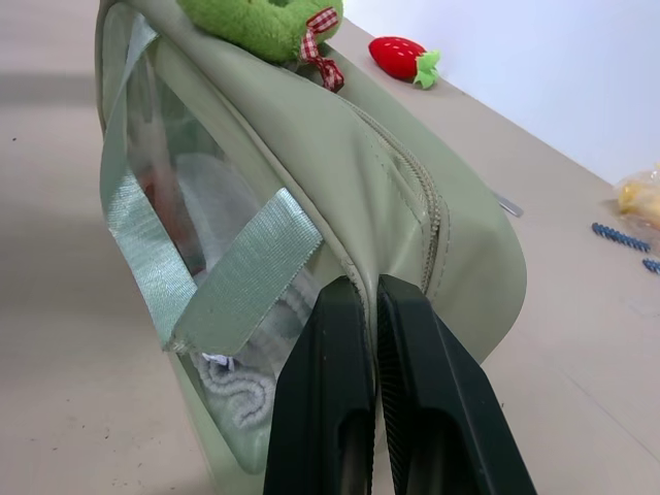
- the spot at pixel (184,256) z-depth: 197mm
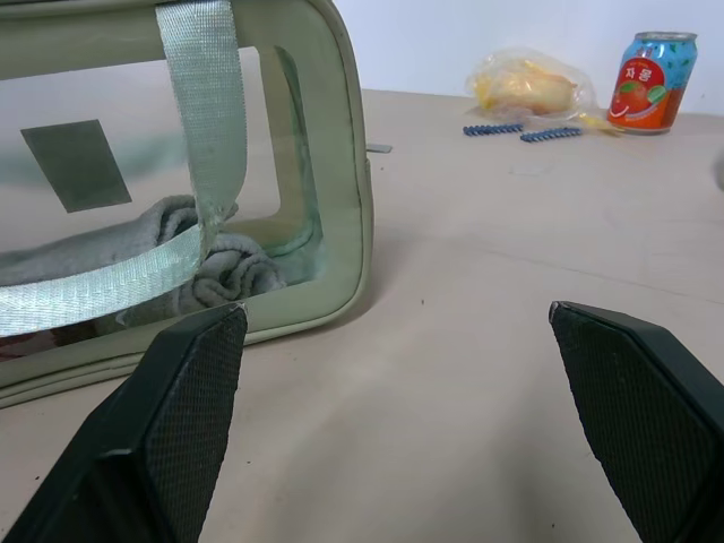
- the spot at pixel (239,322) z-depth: 95mm
